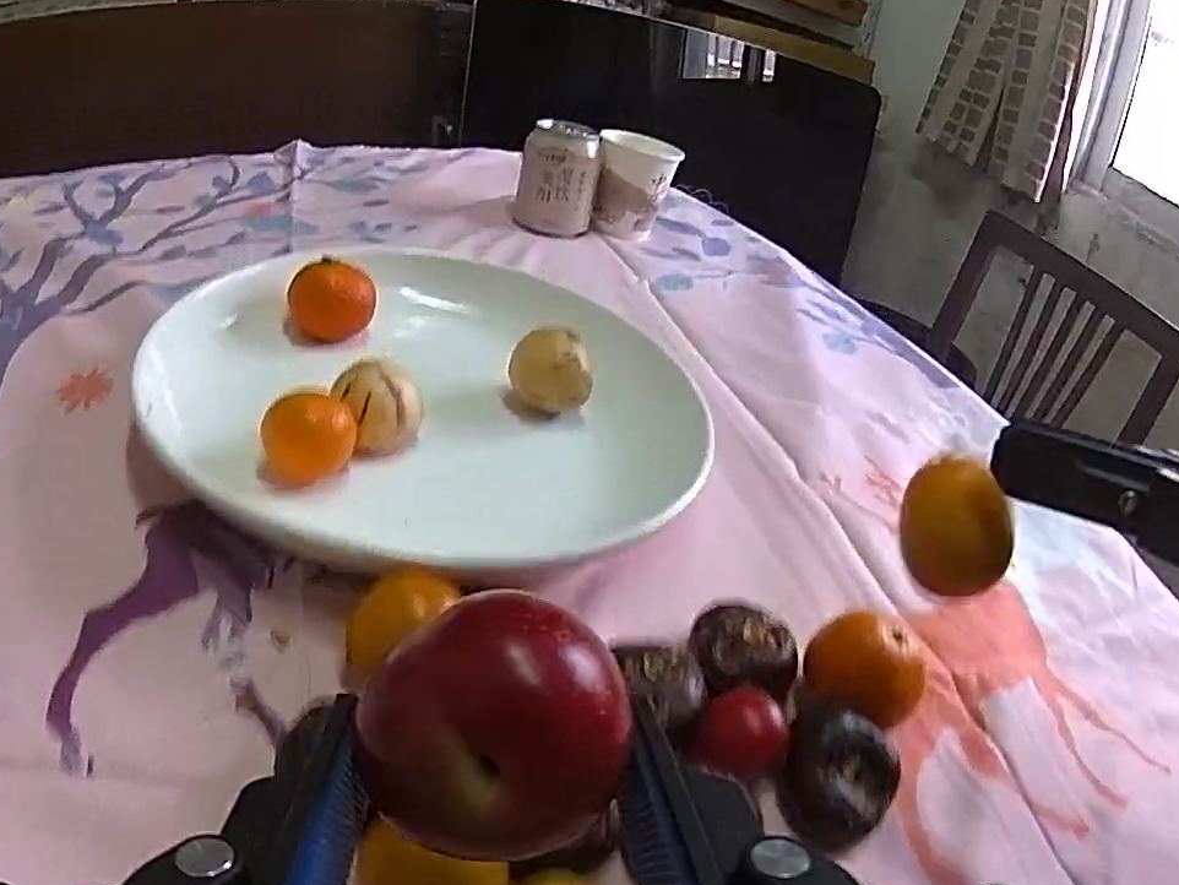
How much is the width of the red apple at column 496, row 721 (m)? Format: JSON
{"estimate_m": 0.038}

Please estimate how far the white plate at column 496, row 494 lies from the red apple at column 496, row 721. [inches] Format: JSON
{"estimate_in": 8.5}

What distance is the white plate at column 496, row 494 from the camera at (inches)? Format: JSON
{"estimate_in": 12.1}

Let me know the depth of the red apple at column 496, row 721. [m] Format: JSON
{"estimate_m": 0.096}

